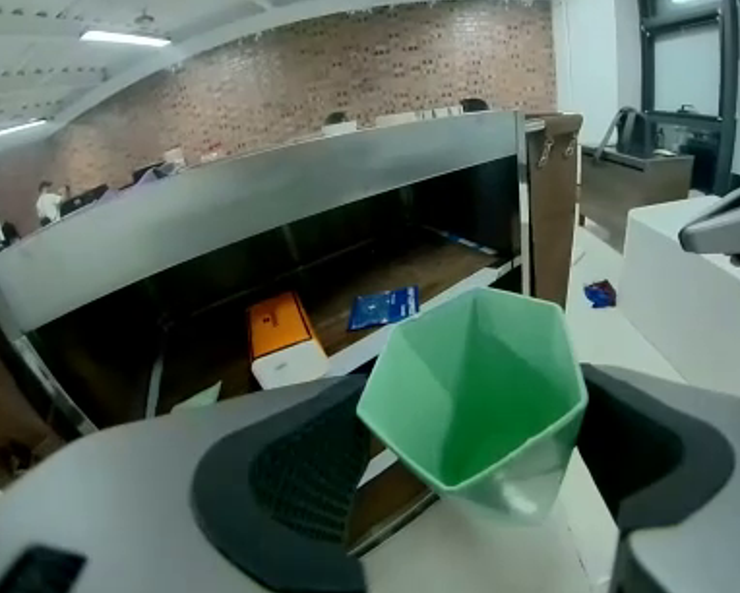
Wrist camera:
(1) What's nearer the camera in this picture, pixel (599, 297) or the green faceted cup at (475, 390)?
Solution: the green faceted cup at (475, 390)
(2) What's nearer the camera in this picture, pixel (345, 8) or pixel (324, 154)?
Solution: pixel (324, 154)
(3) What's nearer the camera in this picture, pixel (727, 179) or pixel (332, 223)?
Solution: pixel (332, 223)
